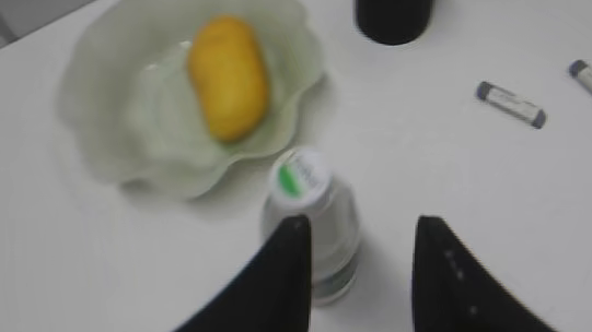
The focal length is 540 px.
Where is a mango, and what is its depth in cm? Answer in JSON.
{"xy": [227, 71], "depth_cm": 43.9}
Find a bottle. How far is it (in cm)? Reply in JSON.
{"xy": [304, 188], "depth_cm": 26.1}
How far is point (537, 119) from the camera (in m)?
0.464
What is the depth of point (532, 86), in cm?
48.7
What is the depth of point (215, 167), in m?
0.430
